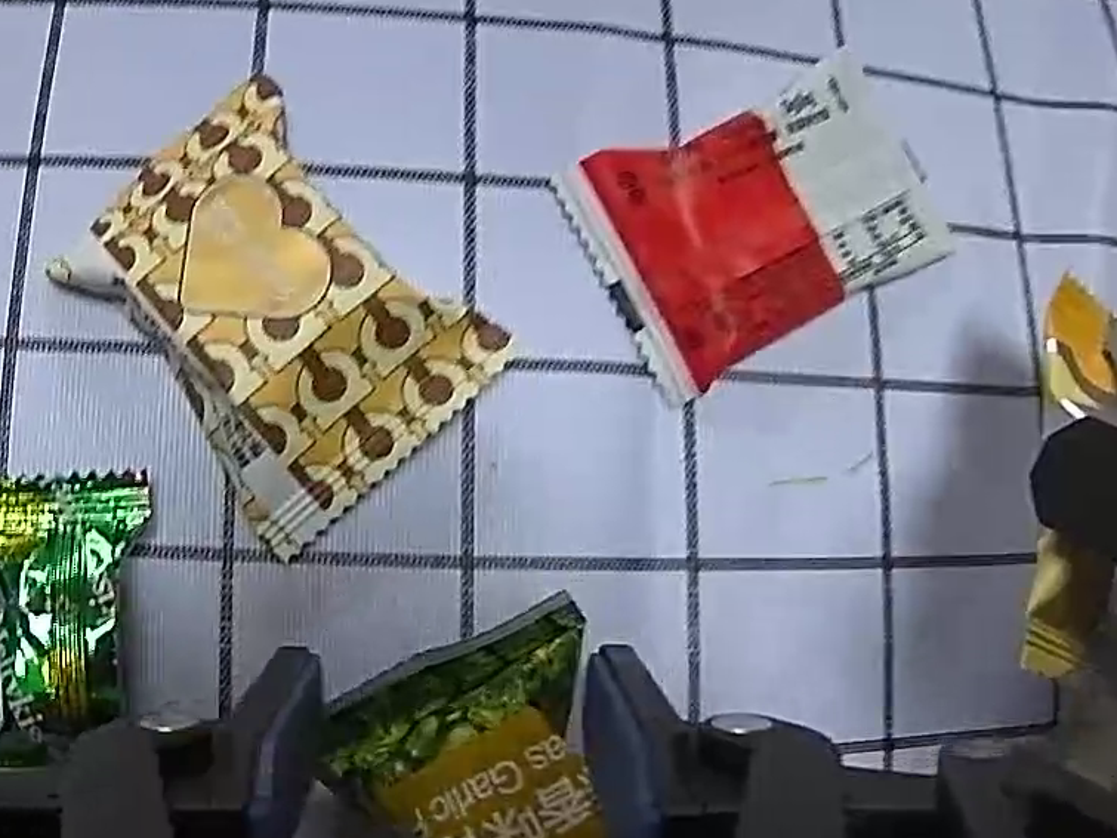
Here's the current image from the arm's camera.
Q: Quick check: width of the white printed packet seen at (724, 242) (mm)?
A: 40 millimeters
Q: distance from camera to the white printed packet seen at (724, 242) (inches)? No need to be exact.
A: 8 inches
